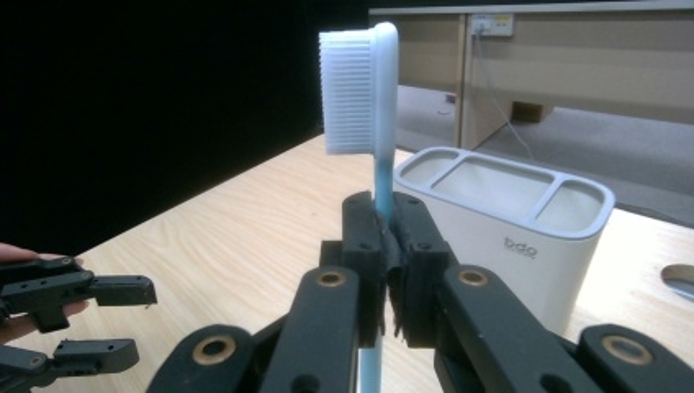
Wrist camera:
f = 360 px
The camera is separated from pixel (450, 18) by 1.53 metres.
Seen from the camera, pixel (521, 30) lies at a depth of 1.41 metres.
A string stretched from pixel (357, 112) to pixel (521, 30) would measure 1.62 metres.
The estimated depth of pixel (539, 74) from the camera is 1.45 metres.
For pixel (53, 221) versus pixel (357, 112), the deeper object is pixel (53, 221).
